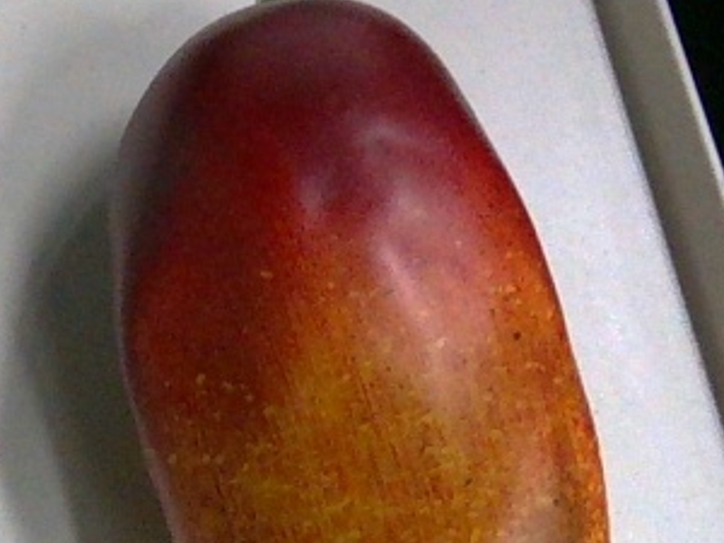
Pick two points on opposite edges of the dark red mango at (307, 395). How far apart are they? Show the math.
Actual size ≈ 5.4 cm
Edge pixels: (141, 439), (566, 329)
Size in pixels = √((566 − 141)² + (439 − 329)²) = 439 px
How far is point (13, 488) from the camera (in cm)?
15.3
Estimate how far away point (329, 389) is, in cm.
10.7
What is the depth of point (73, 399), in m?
0.158
